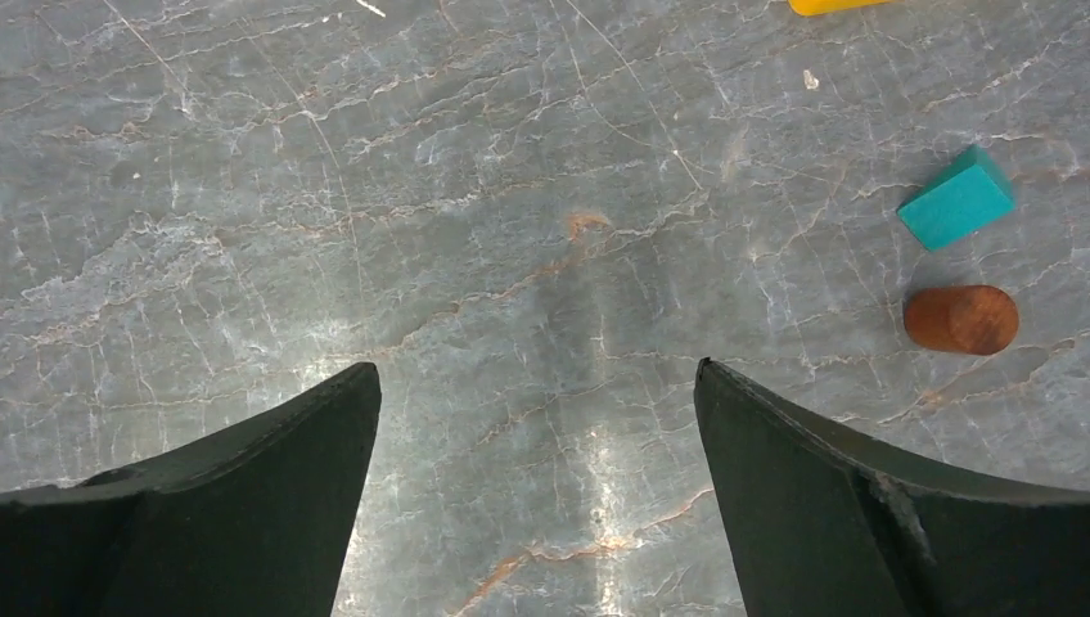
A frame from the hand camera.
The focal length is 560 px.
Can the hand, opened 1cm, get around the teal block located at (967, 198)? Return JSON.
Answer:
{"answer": false}
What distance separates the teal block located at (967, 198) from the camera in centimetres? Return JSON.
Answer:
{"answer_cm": 23.7}
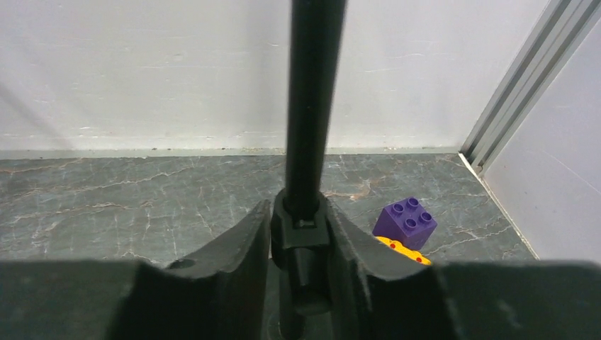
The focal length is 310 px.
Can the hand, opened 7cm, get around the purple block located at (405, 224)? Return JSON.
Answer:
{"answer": true}
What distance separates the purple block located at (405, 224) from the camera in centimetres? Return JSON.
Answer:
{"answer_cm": 23.7}
